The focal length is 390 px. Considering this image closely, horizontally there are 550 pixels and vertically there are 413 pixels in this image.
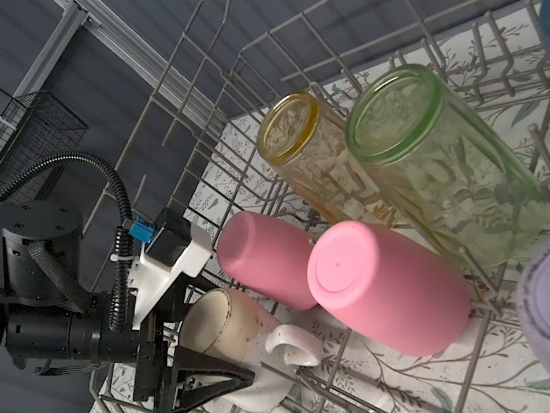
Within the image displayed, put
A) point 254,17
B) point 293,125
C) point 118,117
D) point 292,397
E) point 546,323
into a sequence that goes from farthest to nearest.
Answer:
point 118,117, point 254,17, point 292,397, point 293,125, point 546,323

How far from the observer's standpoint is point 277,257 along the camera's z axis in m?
0.363

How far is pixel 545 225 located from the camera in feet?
1.007

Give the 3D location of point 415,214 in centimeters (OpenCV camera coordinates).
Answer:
(9.2, 0.6, 27.3)

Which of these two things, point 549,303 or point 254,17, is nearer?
point 549,303

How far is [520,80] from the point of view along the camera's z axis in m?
0.428

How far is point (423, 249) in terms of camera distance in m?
0.279

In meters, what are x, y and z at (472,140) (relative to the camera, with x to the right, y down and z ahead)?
(0.113, -0.034, 0.245)

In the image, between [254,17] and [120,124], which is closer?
[254,17]

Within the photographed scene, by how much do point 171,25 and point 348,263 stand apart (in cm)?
68.9

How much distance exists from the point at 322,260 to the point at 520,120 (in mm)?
258

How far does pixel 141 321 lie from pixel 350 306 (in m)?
0.168

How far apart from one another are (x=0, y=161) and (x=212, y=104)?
1.565 feet

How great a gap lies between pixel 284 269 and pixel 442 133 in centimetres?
18.8

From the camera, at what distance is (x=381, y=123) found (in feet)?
0.819

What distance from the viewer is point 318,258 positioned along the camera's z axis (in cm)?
28.1

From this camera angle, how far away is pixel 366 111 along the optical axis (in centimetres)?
26.4

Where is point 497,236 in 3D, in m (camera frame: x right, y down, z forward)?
(0.151, 0.021, 0.285)

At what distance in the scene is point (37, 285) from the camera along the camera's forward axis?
267 mm

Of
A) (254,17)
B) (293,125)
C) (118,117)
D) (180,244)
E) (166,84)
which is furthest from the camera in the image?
(166,84)

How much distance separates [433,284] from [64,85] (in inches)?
30.94

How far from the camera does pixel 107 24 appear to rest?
809mm

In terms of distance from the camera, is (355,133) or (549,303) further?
(355,133)
